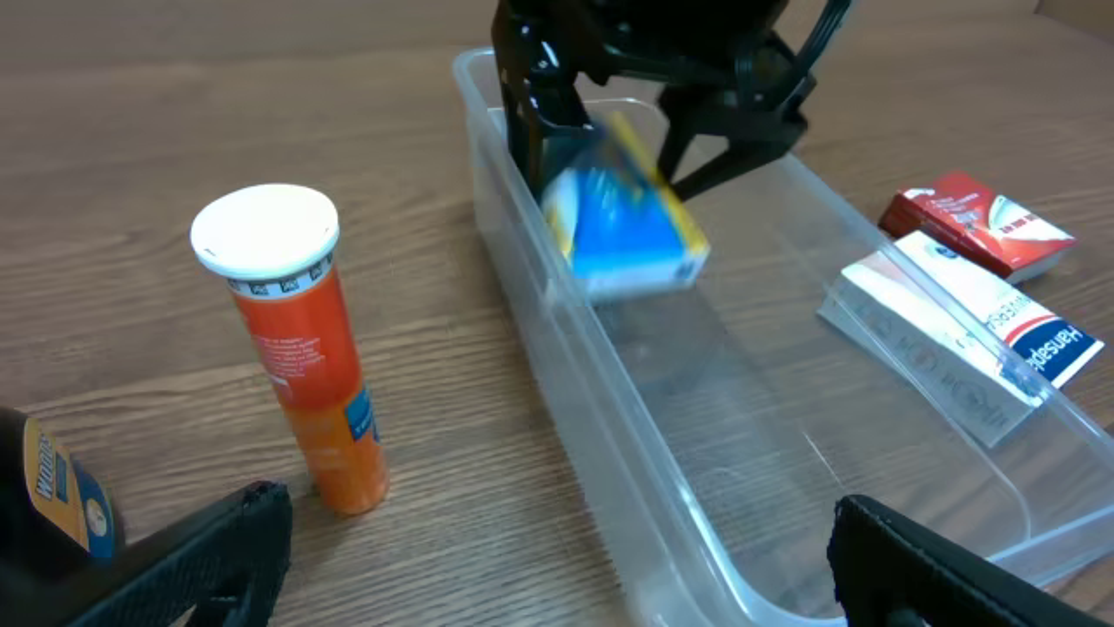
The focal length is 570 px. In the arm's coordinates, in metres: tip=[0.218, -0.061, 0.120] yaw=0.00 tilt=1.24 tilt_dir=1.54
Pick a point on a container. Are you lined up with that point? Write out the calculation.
Container: pixel (733, 418)
Going straight down, the gripper lands: below the image
Offset right in the image ≈ 0.097 m
Offset up in the image ≈ 0.115 m
Image right, in the arm's axes = (cos(yaw), sin(yaw)) = (cos(0.00), sin(0.00)) = (1.000, 0.000)
Image up, in the arm's axes = (-sin(yaw), cos(yaw)) = (0.000, 1.000)
Move = offset right × image right + offset up × image up = 0.097 × (1.000, 0.000) + 0.115 × (0.000, 1.000) = (0.097, 0.115) m
Goal = tip + move = (0.218, -0.061) + (0.097, 0.115) = (0.315, 0.054) m
Distance to move = √(0.097² + 0.115²) = 0.150 m
Lined up (within 0.02 m)? 0.150 ≥ 0.02, so no
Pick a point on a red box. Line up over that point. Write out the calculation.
Red box: pixel (968, 216)
Going straight down, the gripper lands: below the image
Offset right in the image ≈ 0.275 m
Offset up in the image ≈ 0.262 m
Image right, in the arm's axes = (cos(yaw), sin(yaw)) = (cos(0.00), sin(0.00)) = (1.000, 0.000)
Image up, in the arm's axes = (-sin(yaw), cos(yaw)) = (0.000, 1.000)
Move = offset right × image right + offset up × image up = 0.275 × (1.000, 0.000) + 0.262 × (0.000, 1.000) = (0.275, 0.262) m
Goal = tip + move = (0.218, -0.061) + (0.275, 0.262) = (0.493, 0.201) m
Distance to move = √(0.275² + 0.262²) = 0.380 m
Lined up to begin with (within 0.02 m)? 0.380 ≥ 0.02, so no
